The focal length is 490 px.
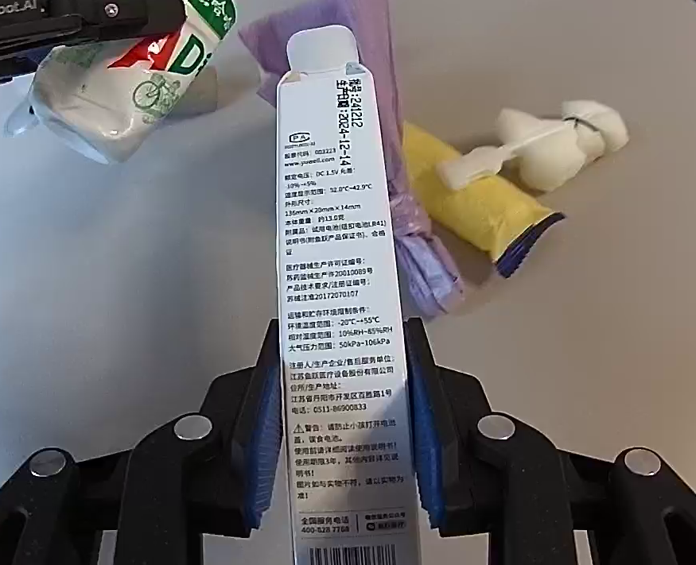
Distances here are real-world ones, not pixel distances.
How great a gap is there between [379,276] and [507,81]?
229 mm

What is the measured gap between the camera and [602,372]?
189 millimetres

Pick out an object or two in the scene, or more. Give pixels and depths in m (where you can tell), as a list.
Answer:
- yellow wrapper (472, 201): 0.218 m
- white crumpled wad (560, 149): 0.216 m
- purple plastic bag (410, 197)
- tall white printed carton (340, 315): 0.105 m

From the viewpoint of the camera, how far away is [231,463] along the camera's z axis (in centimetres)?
7.7

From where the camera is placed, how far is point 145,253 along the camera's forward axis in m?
0.26

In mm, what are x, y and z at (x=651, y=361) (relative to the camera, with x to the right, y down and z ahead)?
(133, 40, 185)

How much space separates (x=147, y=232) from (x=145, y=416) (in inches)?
4.32

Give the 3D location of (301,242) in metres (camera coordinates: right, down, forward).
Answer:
(-0.011, -0.009, 0.111)

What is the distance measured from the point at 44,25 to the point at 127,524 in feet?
0.39

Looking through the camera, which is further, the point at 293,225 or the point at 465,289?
the point at 465,289

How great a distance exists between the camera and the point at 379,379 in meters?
0.10

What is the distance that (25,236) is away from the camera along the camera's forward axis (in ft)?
0.95

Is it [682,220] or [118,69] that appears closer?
[118,69]

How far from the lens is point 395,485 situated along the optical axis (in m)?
0.10

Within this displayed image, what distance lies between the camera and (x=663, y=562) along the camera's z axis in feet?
0.16

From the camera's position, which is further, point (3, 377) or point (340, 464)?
point (3, 377)

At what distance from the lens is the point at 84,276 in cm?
26.2

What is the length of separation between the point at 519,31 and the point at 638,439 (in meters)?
0.28
